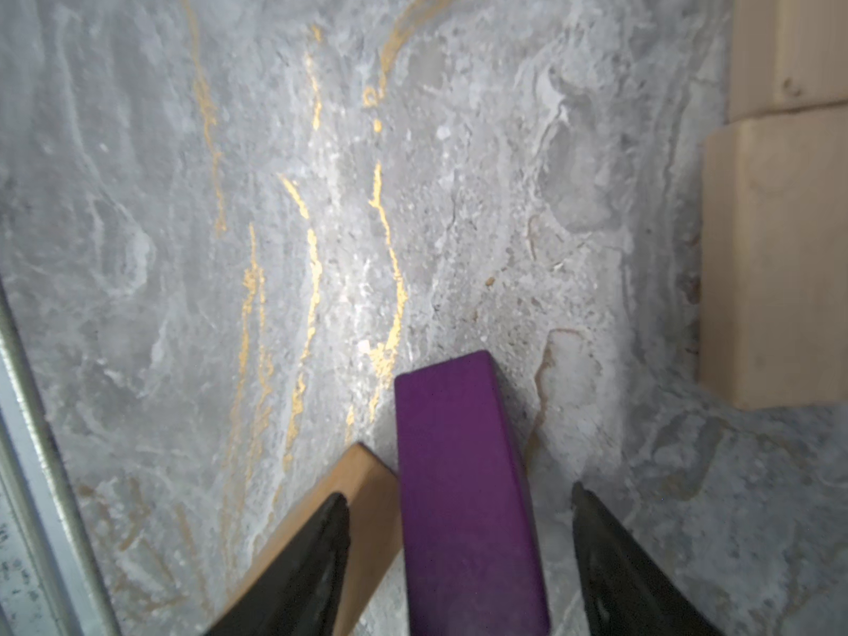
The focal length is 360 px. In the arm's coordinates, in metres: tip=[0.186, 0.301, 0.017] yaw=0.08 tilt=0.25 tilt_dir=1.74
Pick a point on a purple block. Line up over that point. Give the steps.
Purple block: pixel (476, 586)
Spot straight below the gripper: (464, 513)
Gap right in the picture ≈ 0.003 m
Gap up in the picture ≈ 0.007 m, after correcting for the viewing angle (in raw pixels, the point is below the landing spot)
Picture right, in the arm's axes = (cos(yaw), sin(yaw)) = (cos(0.08), sin(0.08)) = (0.997, 0.080)
Picture up, in the arm's axes = (-sin(yaw), cos(yaw)) = (-0.080, 0.997)
Move = gap right × picture right + gap up × picture up = 0.003 × (0.997, 0.080) + 0.007 × (-0.080, 0.997) = (0.002, 0.007) m
Target = tip + move = (0.186, 0.301) + (0.002, 0.007) = (0.188, 0.308) m
Length of the move = √(0.002² + 0.007²) = 0.007 m
Already lined up (within 0.02 m)? 0.007 < 0.02, so yes
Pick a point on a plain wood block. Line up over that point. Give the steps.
Plain wood block: pixel (797, 173)
Spot straight below the gripper: (464, 513)
Gap right in the picture ≈ 0.070 m
Gap up in the picture ≈ 0.081 m
Picture right, in the arm's axes = (cos(yaw), sin(yaw)) = (cos(0.08), sin(0.08)) = (0.997, 0.080)
Picture up, in the arm's axes = (-sin(yaw), cos(yaw)) = (-0.080, 0.997)
Move = gap right × picture right + gap up × picture up = 0.070 × (0.997, 0.080) + 0.081 × (-0.080, 0.997) = (0.063, 0.086) m
Target = tip + move = (0.186, 0.301) + (0.063, 0.086) = (0.249, 0.387) m
Length of the move = √(0.063² + 0.086²) = 0.107 m
Already lined up (within 0.02 m)? 0.107 ≥ 0.02, so no
